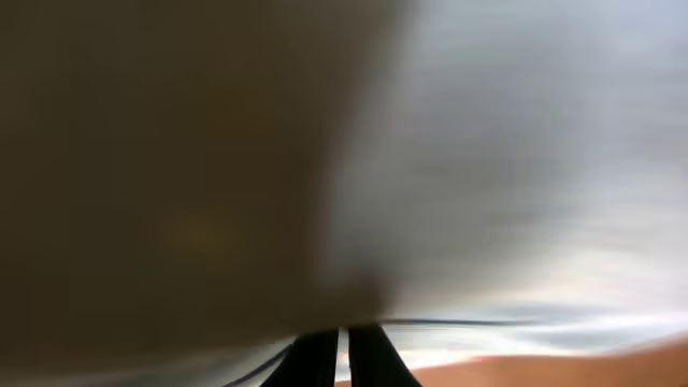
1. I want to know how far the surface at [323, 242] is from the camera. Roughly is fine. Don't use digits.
Nine centimetres.
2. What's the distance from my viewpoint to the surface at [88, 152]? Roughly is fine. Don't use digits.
Six centimetres.
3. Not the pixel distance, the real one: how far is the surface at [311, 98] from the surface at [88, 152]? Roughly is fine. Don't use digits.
Four centimetres.
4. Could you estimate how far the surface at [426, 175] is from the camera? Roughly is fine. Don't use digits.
Eight centimetres.
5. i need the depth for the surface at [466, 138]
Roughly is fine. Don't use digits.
Seven centimetres.
